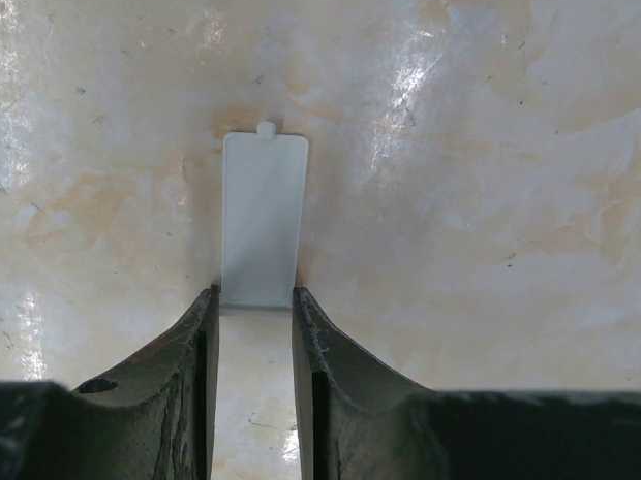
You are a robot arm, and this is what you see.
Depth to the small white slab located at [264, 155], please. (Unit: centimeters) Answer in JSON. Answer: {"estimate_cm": 12.8}
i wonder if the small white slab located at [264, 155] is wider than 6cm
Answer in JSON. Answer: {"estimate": false}
